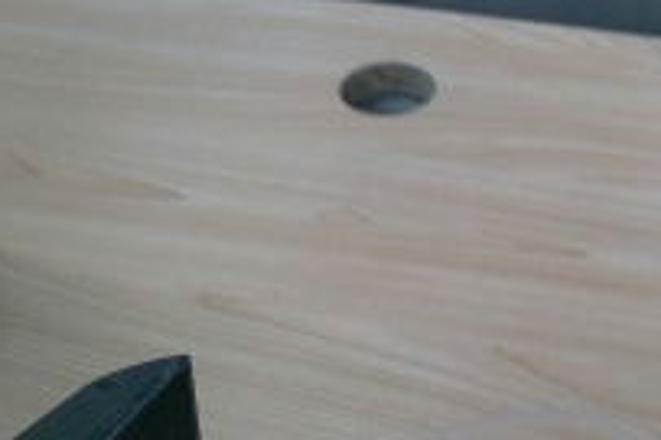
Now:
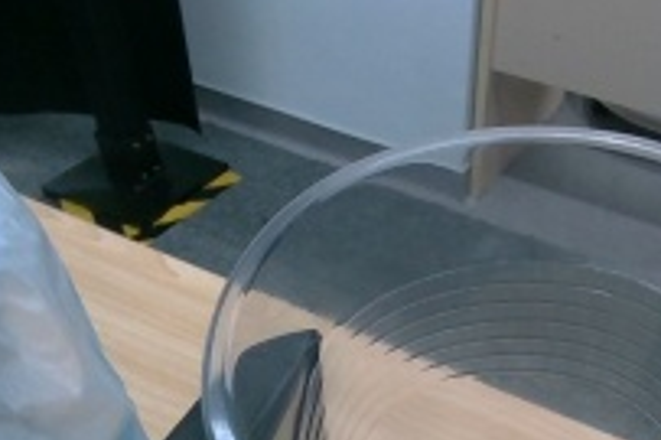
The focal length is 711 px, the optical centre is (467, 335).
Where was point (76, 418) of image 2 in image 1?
out of view
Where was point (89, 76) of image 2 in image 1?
out of view
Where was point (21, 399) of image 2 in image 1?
out of view
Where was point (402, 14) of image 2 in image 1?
out of view
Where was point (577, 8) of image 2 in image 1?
out of view
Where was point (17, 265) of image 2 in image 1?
out of view
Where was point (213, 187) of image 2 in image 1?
hidden
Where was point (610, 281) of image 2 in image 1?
out of view
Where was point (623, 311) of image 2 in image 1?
out of view
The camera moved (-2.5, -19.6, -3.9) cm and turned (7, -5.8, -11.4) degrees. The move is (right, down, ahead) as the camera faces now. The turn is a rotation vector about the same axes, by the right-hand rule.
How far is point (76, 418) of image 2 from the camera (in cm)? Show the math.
Same point in image 1: out of view, so can't triangulate
Depth by eye ≈ 15.8 cm
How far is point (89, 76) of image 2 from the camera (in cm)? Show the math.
Same point in image 1: out of view, so can't triangulate
Depth by eye ≈ 146.5 cm
